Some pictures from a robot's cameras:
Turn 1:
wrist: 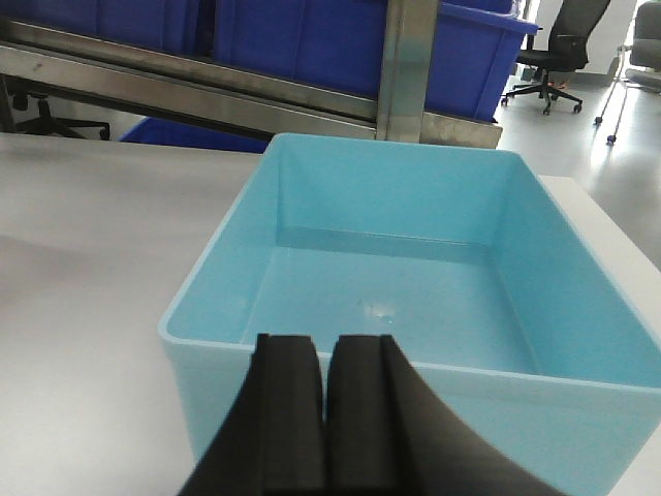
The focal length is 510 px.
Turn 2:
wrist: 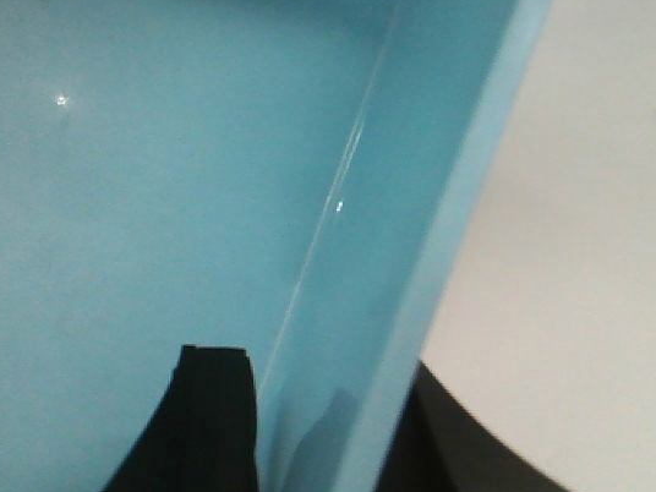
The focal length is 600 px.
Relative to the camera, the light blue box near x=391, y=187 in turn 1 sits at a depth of 52.3 centimetres.
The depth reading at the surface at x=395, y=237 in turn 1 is 54.3 centimetres.
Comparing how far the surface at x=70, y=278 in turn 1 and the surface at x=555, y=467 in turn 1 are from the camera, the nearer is the surface at x=555, y=467 in turn 1.
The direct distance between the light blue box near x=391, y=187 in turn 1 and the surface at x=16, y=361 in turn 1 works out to 35.3 centimetres.
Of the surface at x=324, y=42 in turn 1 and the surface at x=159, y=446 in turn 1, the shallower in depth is the surface at x=159, y=446 in turn 1.
